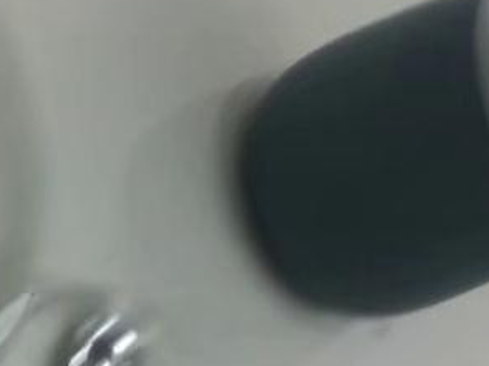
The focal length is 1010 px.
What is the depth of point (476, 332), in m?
0.435
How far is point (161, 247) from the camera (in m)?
0.312
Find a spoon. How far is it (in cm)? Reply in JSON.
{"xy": [101, 360], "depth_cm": 28.3}
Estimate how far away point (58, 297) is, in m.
0.278
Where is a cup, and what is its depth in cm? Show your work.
Location: (421, 158)
Endpoints: (363, 30), (471, 288)
Apparent span = √((471 - 363)² + (288 - 30)²) = 280 px
Actual span ≈ 8.5 cm
Distance from the camera = focal length · actual span / apparent span = 1010 · 8.5 / 280 = 30.7 cm
